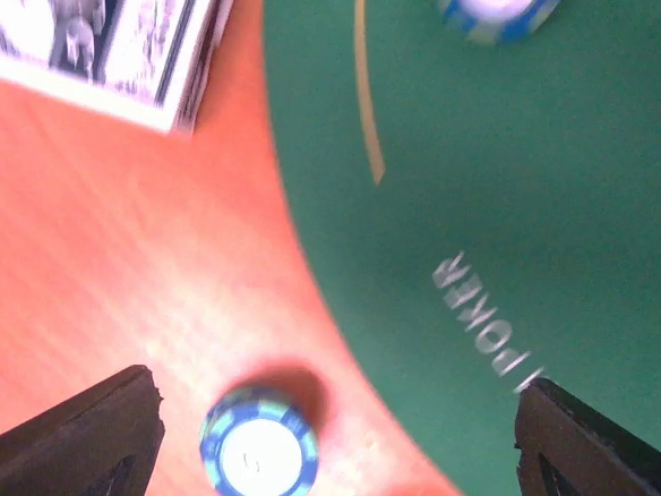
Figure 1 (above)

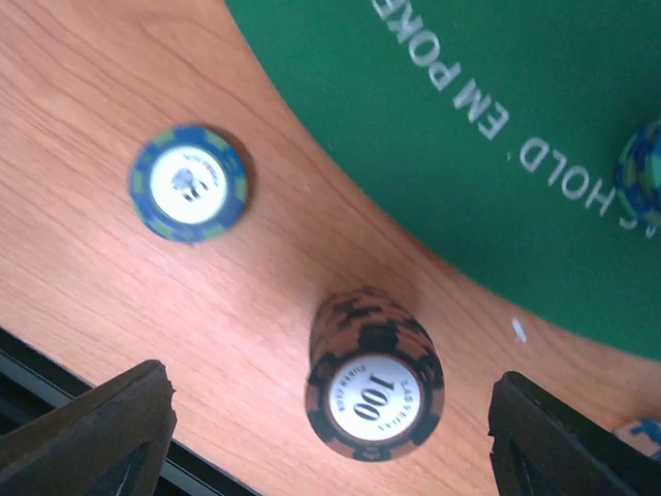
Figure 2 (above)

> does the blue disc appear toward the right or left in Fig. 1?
right
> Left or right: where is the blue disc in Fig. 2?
left
